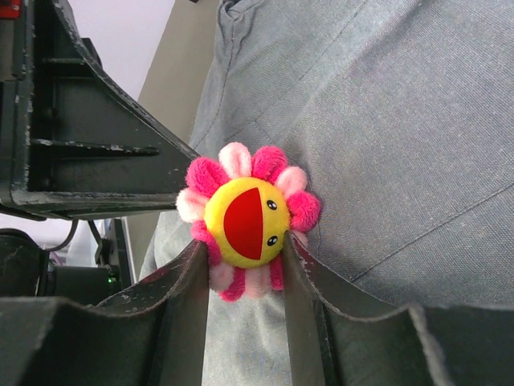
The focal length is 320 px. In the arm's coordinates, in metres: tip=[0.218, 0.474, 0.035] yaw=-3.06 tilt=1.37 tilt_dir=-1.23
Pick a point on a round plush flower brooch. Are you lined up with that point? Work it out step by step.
Round plush flower brooch: pixel (242, 200)
Where the gripper would land if lowered straight down: (249, 238)
Gap right in the image ~ 0.016 m, after correcting for the viewing angle (in raw pixels, the point is left of the landing spot)
Gap up in the image ~ 0.011 m
Image right, in the arm's axes = (cos(yaw), sin(yaw)) = (cos(-3.06), sin(-3.06)) = (-0.997, -0.082)
Image up, in the arm's axes = (-sin(yaw), cos(yaw)) = (0.082, -0.997)
Move = gap right * image right + gap up * image up = 0.016 * (-0.997, -0.082) + 0.011 * (0.082, -0.997) = (-0.015, -0.012) m
Target = tip + move = (0.218, 0.474) + (-0.015, -0.012) = (0.203, 0.462) m
Length of the move = sqrt((-0.015)**2 + (-0.012)**2) = 0.019 m
Lined up (within 0.02 m)? 0.019 < 0.02, so yes
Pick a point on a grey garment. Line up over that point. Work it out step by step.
Grey garment: pixel (384, 96)
Where the gripper would land if lowered straight down: (249, 238)
Gap right in the image ~ 0.069 m
Gap up in the image ~ 0.047 m
Image right, in the arm's axes = (cos(yaw), sin(yaw)) = (cos(-3.06), sin(-3.06)) = (-0.997, -0.082)
Image up, in the arm's axes = (-sin(yaw), cos(yaw)) = (0.082, -0.997)
Move = gap right * image right + gap up * image up = 0.069 * (-0.997, -0.082) + 0.047 * (0.082, -0.997) = (-0.065, -0.053) m
Target = tip + move = (0.218, 0.474) + (-0.065, -0.053) = (0.153, 0.421) m
Length of the move = sqrt((-0.065)**2 + (-0.053)**2) = 0.084 m
Already lined up (within 0.02 m)? 0.084 >= 0.02, so no
